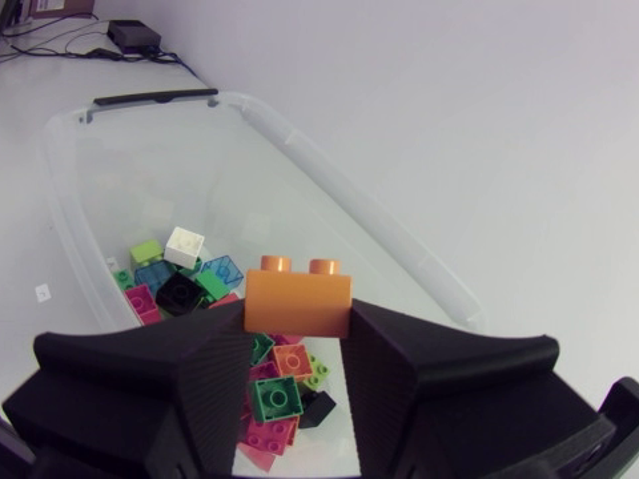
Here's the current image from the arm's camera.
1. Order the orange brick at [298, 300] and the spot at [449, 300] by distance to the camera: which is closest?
the orange brick at [298, 300]
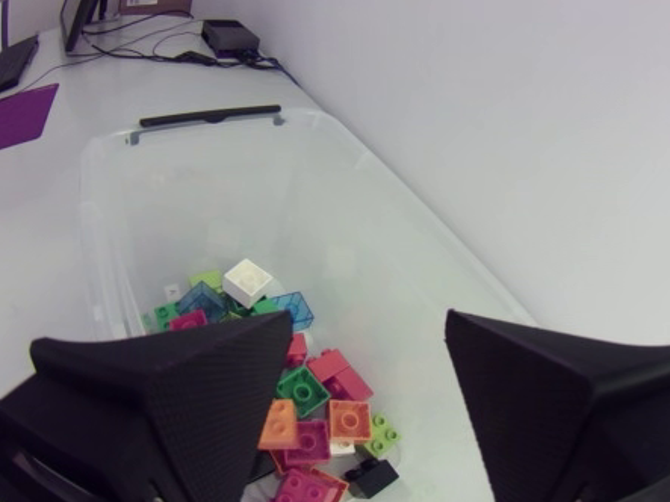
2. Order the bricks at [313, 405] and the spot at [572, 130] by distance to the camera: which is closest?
the bricks at [313, 405]
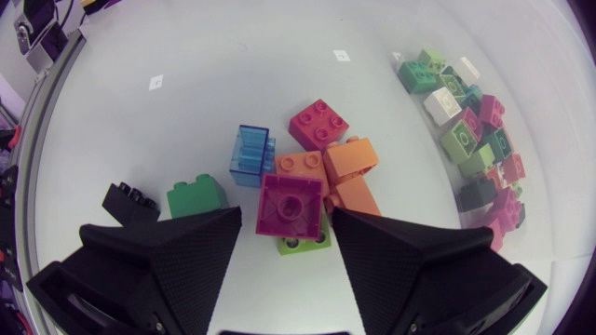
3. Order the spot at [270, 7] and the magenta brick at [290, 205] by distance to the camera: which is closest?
the magenta brick at [290, 205]
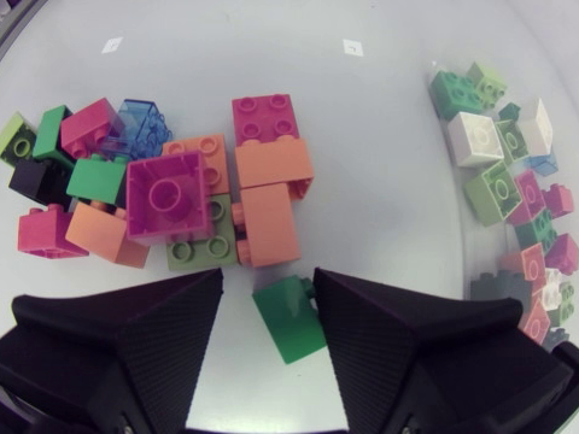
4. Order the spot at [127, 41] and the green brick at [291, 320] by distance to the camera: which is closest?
the green brick at [291, 320]
